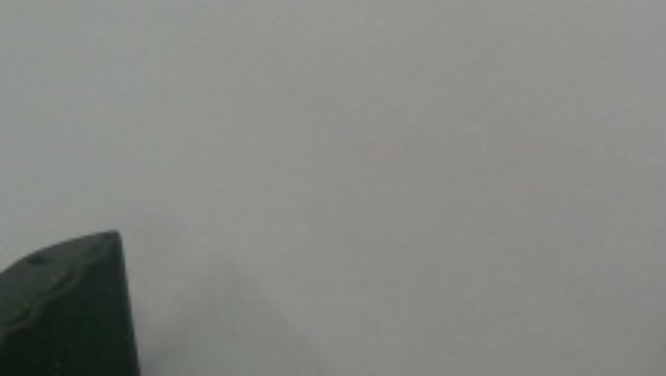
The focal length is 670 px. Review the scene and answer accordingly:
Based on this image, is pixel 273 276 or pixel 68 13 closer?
pixel 273 276

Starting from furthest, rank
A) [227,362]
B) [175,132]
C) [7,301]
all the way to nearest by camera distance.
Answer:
[175,132], [227,362], [7,301]

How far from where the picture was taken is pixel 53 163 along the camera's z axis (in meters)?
0.117

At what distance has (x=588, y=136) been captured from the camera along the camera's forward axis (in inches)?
4.35

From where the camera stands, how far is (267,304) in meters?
0.101

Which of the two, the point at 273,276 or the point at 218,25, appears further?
the point at 218,25

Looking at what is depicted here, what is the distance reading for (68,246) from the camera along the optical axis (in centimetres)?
7.9

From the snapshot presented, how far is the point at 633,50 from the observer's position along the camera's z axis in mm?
119

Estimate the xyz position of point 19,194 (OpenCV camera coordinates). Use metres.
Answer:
(-0.051, 0.001, 0.114)

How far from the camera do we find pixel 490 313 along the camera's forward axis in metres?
0.097

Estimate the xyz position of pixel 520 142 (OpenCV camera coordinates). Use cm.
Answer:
(3.2, -0.8, 11.1)

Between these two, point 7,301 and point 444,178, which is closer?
point 7,301

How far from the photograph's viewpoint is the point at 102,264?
3.03 inches

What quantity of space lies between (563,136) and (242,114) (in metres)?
0.056

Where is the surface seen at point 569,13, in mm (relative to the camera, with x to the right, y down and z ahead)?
(45, -33, 124)

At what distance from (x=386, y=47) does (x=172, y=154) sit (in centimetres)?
4.3

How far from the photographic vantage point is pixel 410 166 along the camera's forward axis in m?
0.111

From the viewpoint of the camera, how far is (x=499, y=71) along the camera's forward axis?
0.119 metres

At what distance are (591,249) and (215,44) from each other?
7.7 cm

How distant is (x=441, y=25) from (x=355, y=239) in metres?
0.047

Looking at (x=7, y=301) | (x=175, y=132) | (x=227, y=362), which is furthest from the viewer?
(x=175, y=132)

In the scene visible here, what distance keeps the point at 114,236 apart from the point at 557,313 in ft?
0.205

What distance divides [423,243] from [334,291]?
0.016m
